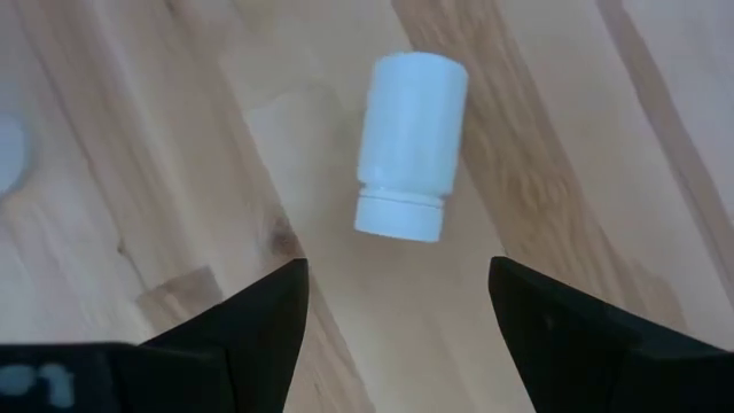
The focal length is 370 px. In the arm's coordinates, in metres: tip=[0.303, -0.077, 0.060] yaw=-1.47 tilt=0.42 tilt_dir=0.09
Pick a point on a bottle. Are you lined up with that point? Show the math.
Bottle: at (411, 132)
Going straight down, the gripper lands at: (391, 261)
Gap right in the picture ≈ 0.006 m
Gap up in the picture ≈ 0.051 m
Picture right, in the arm's axes = (cos(yaw), sin(yaw)) = (cos(-1.47), sin(-1.47)) = (0.101, -0.995)
Picture up, in the arm's axes = (-sin(yaw), cos(yaw)) = (0.995, 0.101)
Move = gap right × picture right + gap up × picture up = 0.006 × (0.101, -0.995) + 0.051 × (0.995, 0.101) = (0.051, -0.001) m
Target = tip + move = (0.303, -0.077) + (0.051, -0.001) = (0.354, -0.078) m
Length of the move = √(0.051² + (-0.001)²) = 0.051 m
Lined up (within 0.02 m)? 0.051 ≥ 0.02, so no
